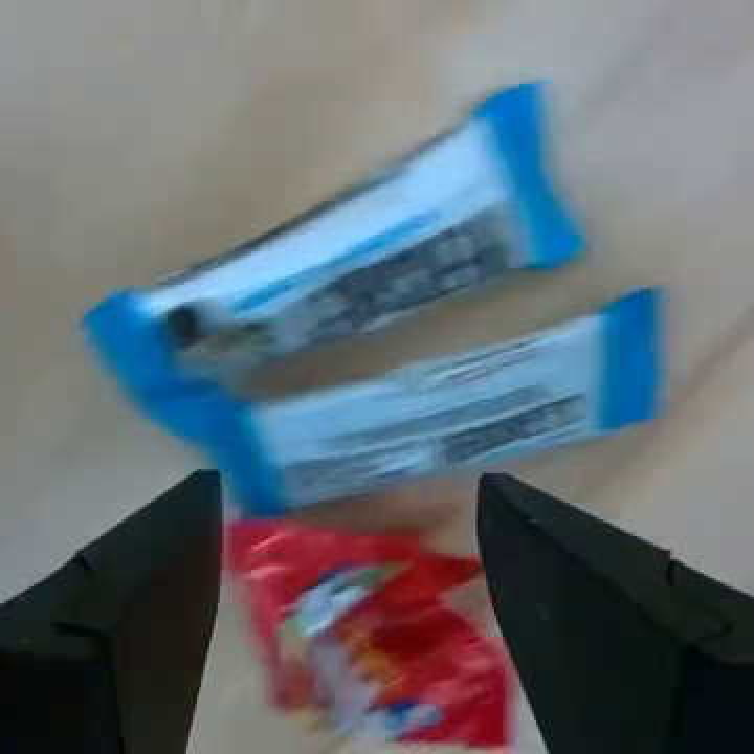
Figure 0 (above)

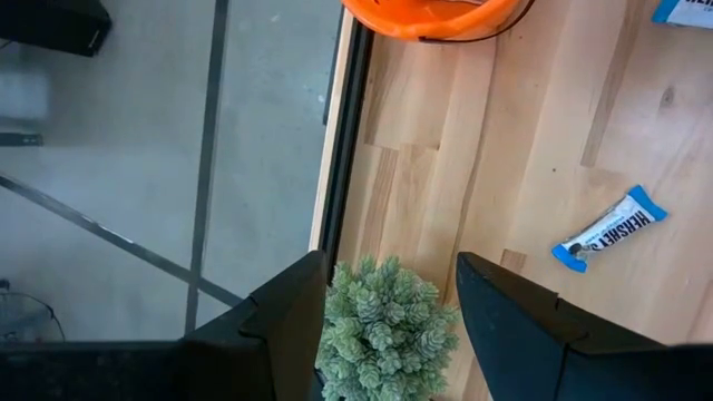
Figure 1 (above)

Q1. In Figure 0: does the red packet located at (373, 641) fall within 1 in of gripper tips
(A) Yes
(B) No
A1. (B)

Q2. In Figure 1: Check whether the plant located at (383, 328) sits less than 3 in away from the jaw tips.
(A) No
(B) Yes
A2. (A)

